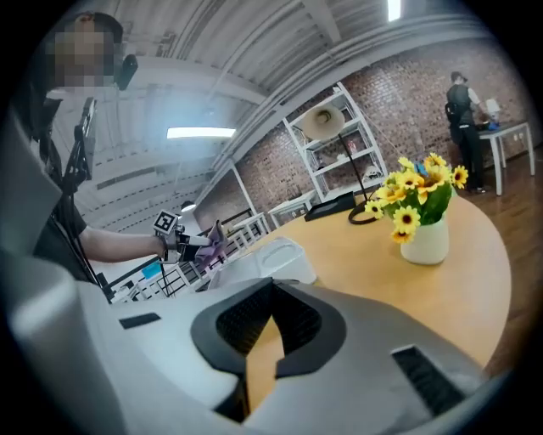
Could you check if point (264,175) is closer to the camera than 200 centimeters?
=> no
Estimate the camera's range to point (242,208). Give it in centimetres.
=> approximately 417 centimeters
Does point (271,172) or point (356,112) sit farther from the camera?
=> point (271,172)
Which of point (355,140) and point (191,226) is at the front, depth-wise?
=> point (355,140)
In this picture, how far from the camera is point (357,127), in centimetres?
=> approximately 159 centimeters
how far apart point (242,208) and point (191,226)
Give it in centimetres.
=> approximately 334 centimeters
